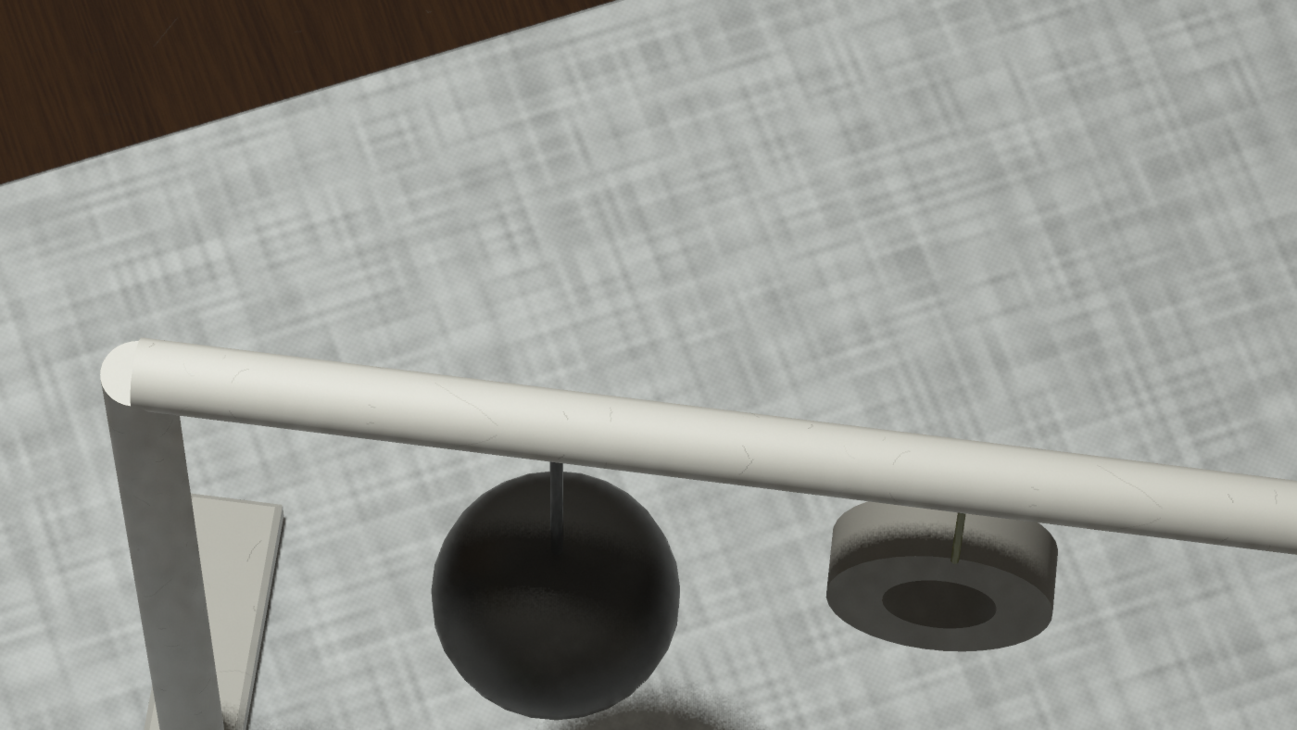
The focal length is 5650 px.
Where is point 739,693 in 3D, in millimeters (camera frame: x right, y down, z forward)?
(28, 102, 1750)

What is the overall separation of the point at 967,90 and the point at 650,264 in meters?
0.12

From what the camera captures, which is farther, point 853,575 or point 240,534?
point 240,534

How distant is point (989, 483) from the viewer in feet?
4.88

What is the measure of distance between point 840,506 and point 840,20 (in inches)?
6.93

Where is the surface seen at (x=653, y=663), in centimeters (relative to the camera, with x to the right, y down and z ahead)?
(0.1, 8.4, 159.5)

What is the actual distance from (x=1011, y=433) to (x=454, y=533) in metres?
0.26

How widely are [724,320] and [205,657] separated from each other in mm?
233

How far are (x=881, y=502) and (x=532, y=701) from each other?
0.14m

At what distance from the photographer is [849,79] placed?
184.7 centimetres

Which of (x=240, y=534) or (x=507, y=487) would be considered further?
(x=240, y=534)

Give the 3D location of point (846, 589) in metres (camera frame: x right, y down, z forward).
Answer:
(0.055, 0.062, 1.571)

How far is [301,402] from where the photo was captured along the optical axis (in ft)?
4.91

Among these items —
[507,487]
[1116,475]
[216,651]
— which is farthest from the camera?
[216,651]

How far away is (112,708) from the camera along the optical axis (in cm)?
174.5

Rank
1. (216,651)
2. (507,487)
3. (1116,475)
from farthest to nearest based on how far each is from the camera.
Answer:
(216,651) > (507,487) > (1116,475)

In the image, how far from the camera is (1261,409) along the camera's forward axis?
5.892ft

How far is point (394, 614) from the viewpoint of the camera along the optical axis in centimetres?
176.0

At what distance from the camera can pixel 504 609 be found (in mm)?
1574

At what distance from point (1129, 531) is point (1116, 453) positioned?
0.30m

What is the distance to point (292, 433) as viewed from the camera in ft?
5.87

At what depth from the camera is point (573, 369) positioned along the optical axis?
1799 millimetres

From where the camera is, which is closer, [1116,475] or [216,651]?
[1116,475]
